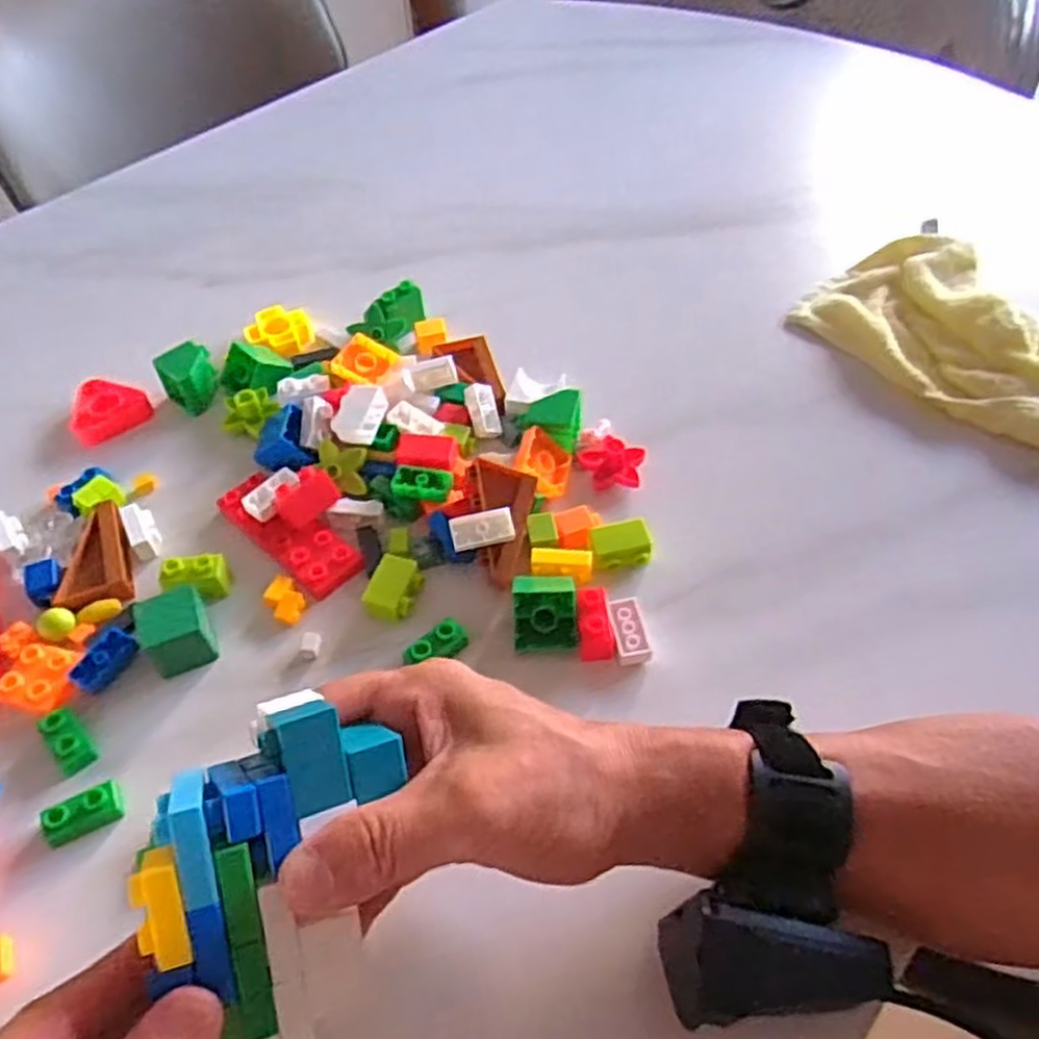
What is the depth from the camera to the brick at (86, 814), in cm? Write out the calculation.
Edges: (41, 834), (121, 796)
Real size parallel to the image plane ≈ 3.9 cm
Apparent size = √((121 − 41)² + (834 − 796)²) = 89 px
Focal length ≈ 810 px
Distance = focal length × real size / apparent size = 810 × 3.9 / 89 = 35.5 cm
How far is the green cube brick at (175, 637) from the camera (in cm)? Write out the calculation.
Edges: (161, 592), (188, 671)
Real size parallel to the image plane ≈ 4.2 cm
Apparent size = √((188 − 161)² + (671 − 592)²) = 83 px
Distance = focal length × real size / apparent size = 810 × 4.2 / 83 = 41.0 cm
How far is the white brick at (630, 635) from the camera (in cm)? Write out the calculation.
Edges: (624, 598), (637, 664)
Real size parallel to the image plane ≈ 3.4 cm
Apparent size = √((637 − 624)² + (664 − 598)²) = 67 px
Distance = focal length × real size / apparent size = 810 × 3.4 / 67 = 41.1 cm
